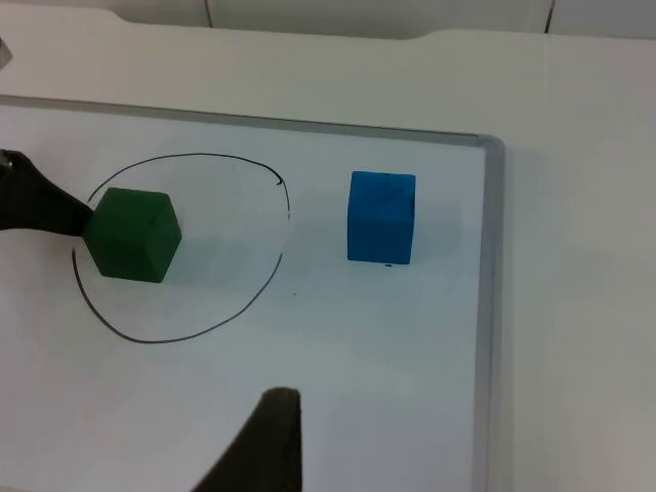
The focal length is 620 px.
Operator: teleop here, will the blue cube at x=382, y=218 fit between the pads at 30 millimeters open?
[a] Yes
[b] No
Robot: b
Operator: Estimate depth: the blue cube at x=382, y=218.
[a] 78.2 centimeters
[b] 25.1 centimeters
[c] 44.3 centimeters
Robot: c
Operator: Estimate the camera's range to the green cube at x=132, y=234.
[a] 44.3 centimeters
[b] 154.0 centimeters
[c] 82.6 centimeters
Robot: a
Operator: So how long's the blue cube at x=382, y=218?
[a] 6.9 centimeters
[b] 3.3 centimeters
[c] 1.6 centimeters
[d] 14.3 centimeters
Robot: a
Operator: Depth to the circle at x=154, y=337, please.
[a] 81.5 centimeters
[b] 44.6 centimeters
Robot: b
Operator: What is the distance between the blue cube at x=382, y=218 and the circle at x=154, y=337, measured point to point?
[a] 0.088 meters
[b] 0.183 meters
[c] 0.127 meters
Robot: b
